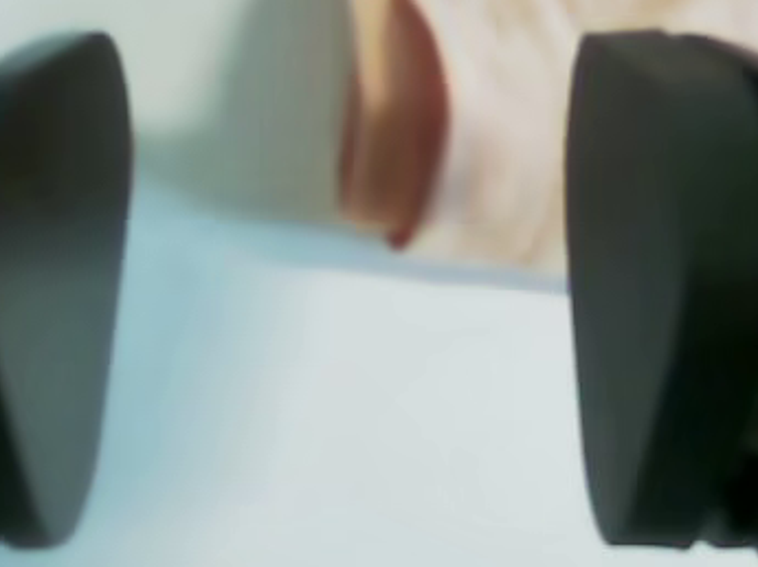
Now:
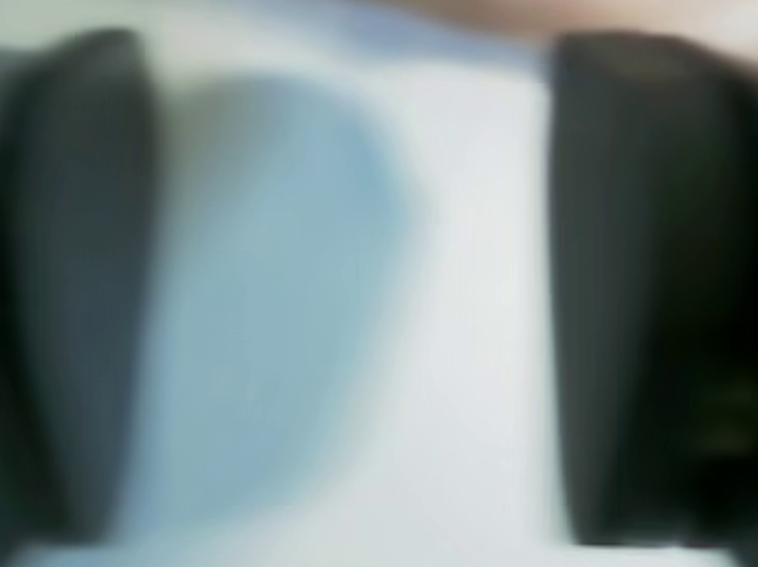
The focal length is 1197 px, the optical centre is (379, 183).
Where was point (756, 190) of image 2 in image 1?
on the gripper
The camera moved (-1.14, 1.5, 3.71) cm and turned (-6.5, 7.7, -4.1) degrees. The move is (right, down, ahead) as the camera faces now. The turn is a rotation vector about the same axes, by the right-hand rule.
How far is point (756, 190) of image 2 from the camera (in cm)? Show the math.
In image 1: it moves with the camera, so can't triangulate
Depth ≈ 8.6 cm
